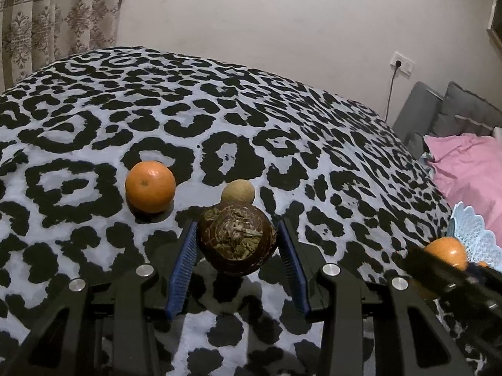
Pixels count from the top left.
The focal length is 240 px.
Splitting the picture with one vertical line so the dark brown fruit @ x=237, y=239 and the socket @ x=407, y=67 land on different sides, which side gets the socket @ x=407, y=67: right or left? Answer: right
If a function returns true when its first argument is nearer the camera, does `check(the socket @ x=407, y=67, the small tan round fruit @ x=241, y=189)` return true? Answer: no
Turning the photo upside down by spinning it 180 degrees, on which side would the leopard-print table cover @ x=366, y=193 appear, left or right? Answer: left
Compared with the spot now at the image centre, does the leopard-print table cover @ x=366, y=193 slip out of the picture later or earlier when the camera turns left? Answer: earlier
Would the socket @ x=407, y=67 be in the half of this photo touching the neighbouring image if the neighbour went on the right? Answer: yes
Measuring distance in pixels from the image's bottom edge, which of the socket @ x=407, y=67 or the small tan round fruit @ x=241, y=189 is farther? Answer: the socket
